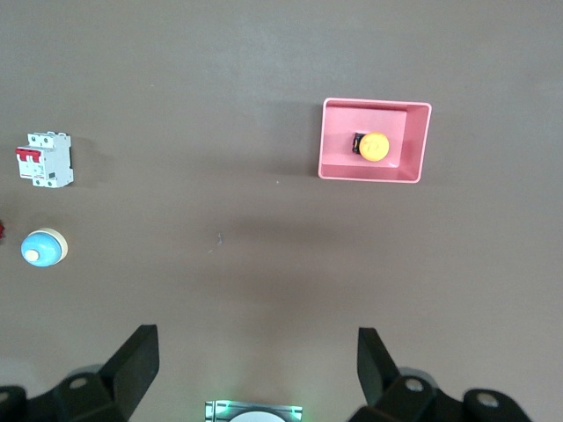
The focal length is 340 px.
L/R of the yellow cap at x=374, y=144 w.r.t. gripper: Right.
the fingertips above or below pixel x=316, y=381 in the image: Above.
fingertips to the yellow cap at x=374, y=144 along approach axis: 30.1 centimeters.
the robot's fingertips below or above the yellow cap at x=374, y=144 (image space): Below.
